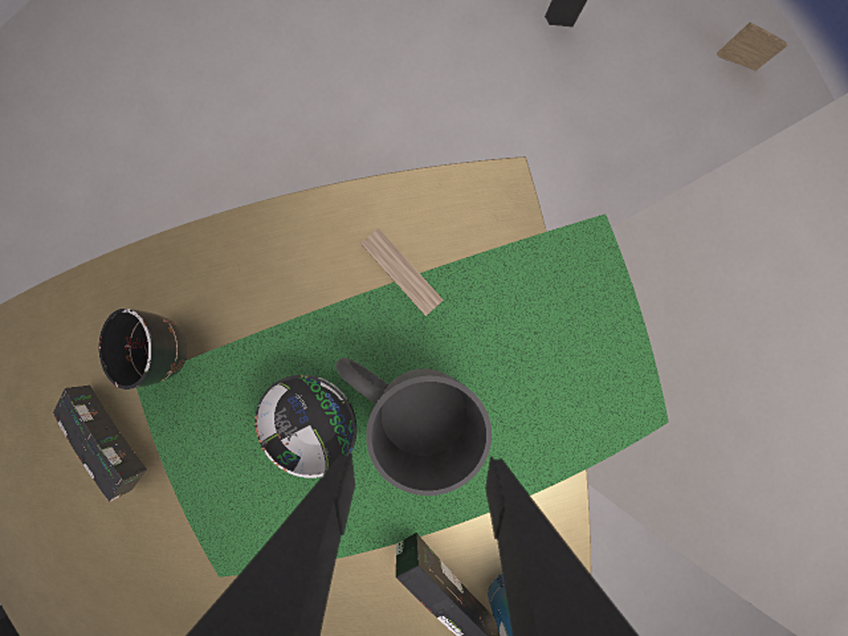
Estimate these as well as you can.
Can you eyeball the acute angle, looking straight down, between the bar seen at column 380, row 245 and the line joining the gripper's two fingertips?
47°
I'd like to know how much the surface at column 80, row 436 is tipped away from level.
0°
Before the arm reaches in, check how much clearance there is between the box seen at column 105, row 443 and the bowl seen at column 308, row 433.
16.4 centimetres
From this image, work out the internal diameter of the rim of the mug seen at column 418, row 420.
7.3 centimetres
